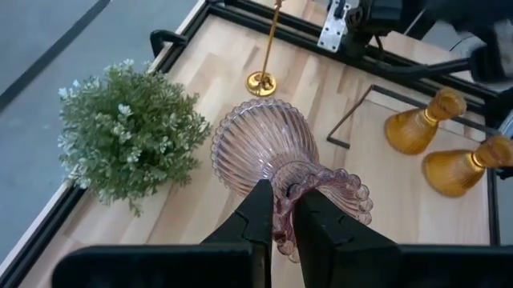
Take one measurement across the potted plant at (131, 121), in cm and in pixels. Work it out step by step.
Actual size ≈ 17.3 cm
Edges: (93, 192), (159, 72)
Apparent size = √((159 - 93)² + (192 - 72)²) = 137 px
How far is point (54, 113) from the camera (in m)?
1.37
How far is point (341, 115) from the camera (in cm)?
57.2
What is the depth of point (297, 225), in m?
0.09
